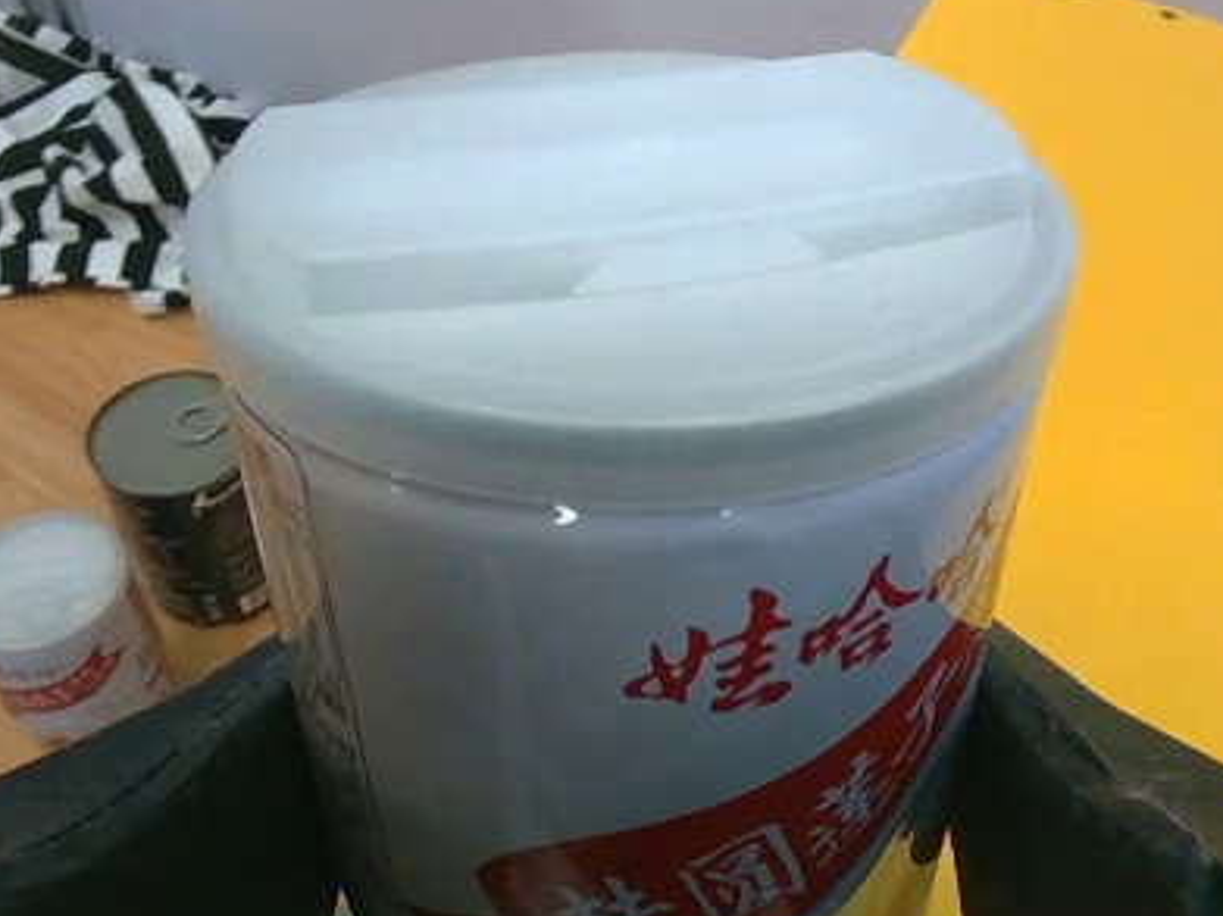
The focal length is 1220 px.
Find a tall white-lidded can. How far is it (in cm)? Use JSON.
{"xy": [658, 639], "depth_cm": 8.0}
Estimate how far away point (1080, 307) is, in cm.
28.8
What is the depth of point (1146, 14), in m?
0.38
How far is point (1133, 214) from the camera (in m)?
0.31
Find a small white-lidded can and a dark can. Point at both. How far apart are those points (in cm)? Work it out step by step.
Small white-lidded can: at (54, 614), depth ≈ 46.6 cm
Dark can: at (179, 492), depth ≈ 52.6 cm
Difference across the image ≈ 5.1 cm
Depth difference = 52.6 − 46.6 = 6.0 cm
Distance = √(difference across the image² + depth difference²) = √(5.1² + 6.0²) = 7.9 cm
